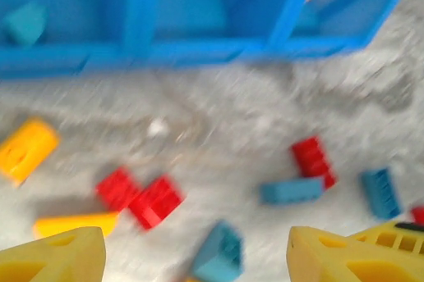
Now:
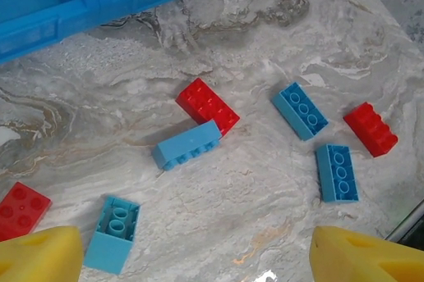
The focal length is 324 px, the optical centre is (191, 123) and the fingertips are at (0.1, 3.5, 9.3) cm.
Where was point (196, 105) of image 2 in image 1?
[312, 158]
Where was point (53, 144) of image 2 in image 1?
[191, 148]
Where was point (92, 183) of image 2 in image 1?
[210, 192]
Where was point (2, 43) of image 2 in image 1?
[196, 56]
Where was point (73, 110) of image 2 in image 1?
[213, 124]
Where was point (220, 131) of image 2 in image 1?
[323, 188]
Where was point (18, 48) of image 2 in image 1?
[199, 61]
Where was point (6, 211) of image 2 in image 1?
[152, 195]
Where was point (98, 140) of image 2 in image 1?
[224, 158]
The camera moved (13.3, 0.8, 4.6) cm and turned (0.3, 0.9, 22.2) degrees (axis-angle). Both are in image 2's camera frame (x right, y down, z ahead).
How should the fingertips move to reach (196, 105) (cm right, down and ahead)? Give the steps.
In image 1: (312, 158)
Lens distortion: small
Corrected for the turn = (312, 158) rotated by (-0.3, -0.9, -22.2) degrees = (311, 112)
Disparity in x = 311 − 196 = 115 px
Pixels from centre = 311 − 191 = 120 px
Depth = (focal length × move right − pixels from centre × move ahead) / disparity = (324 × 13.3 − 120 × 4.6) / 115 = (4309.2 − 552) / 115 = 3757.2 / 115 = 32.7 cm
Right of the camera = (x − centre x) × depth / focal length = (196 − 191) × 32.7 / 324 = 0.5 cm
Down from the camera = (y − centre y) × depth / focal length = (105 − 123) × 32.7 / 324 = -1.8 cm
Offset = (right, down, depth) − fingertips = (0.5, -1.8, 32.7) − (0.1, 3.5, 9.3) = (0.4, -5.3, 23.4) cm
Between the fingers? no
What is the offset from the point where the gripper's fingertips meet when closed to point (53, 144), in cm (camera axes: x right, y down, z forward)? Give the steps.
In image 1: (191, 148)
Lens distortion: small
Corrected for the turn = (191, 148) rotated by (-0.3, -0.9, -22.2) degrees = (196, 149)
Disparity in x = 196 − 53 = 143 px
Pixels from centre = 196 − 191 = 5 px
Depth = (focal length × move right − pixels from centre × move ahead) / disparity = (324 × 13.3 − 5 × 4.6) / 143 = (4309.2 − 23) / 143 = 4286.2 / 143 = 30.0 cm
Right of the camera = (x − centre x) × depth / focal length = (53 − 191) × 30.0 / 324 = -12.8 cm
Down from the camera = (y − centre y) × depth / focal length = (144 − 123) × 30.0 / 324 = 1.9 cm
Offset = (right, down, depth) − fingertips = (-12.8, 1.9, 30.0) − (0.1, 3.5, 9.3) = (-12.9, -1.6, 20.7) cm
Between the fingers? no
